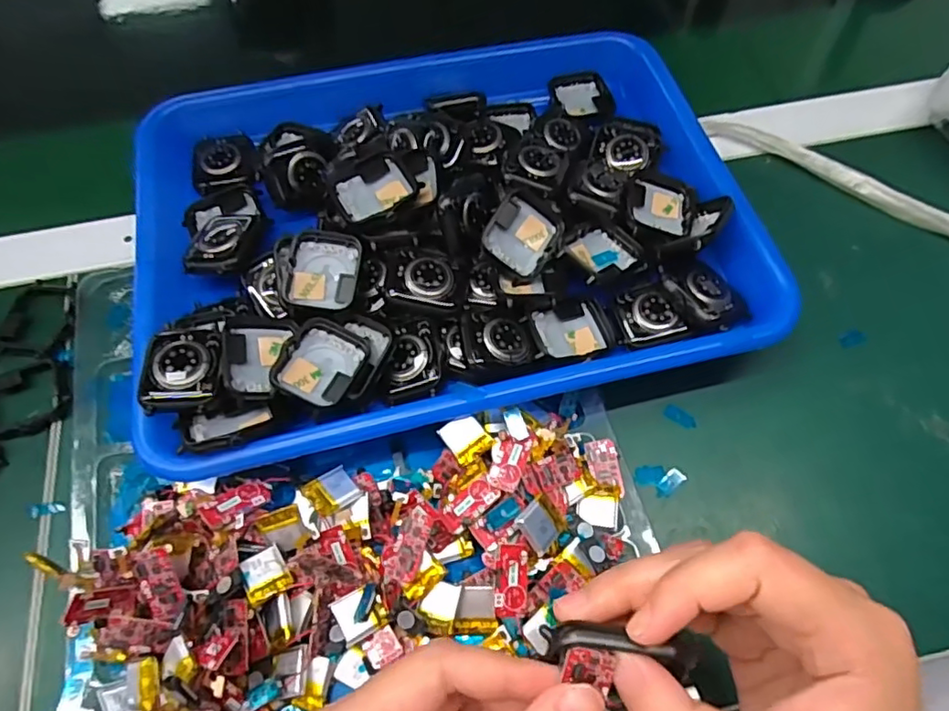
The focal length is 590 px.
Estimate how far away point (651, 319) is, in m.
0.30
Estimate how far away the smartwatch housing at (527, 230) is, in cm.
30.9
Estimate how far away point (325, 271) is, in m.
0.29
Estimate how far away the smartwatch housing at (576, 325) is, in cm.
30.3
